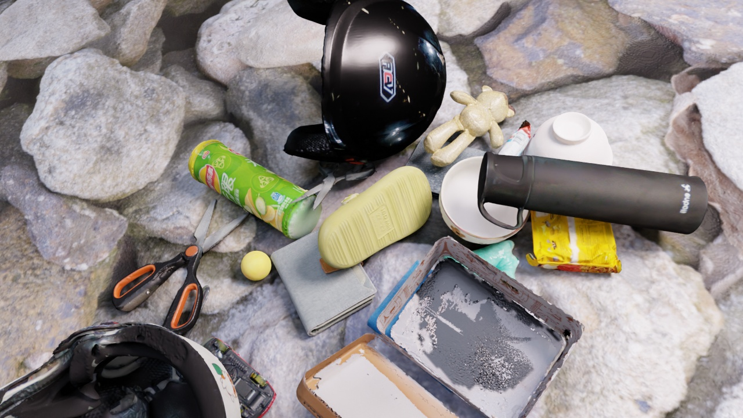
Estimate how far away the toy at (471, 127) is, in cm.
76.4
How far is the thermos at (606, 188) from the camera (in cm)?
62.3
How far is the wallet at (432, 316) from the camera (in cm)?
63.6
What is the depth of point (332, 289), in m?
0.68
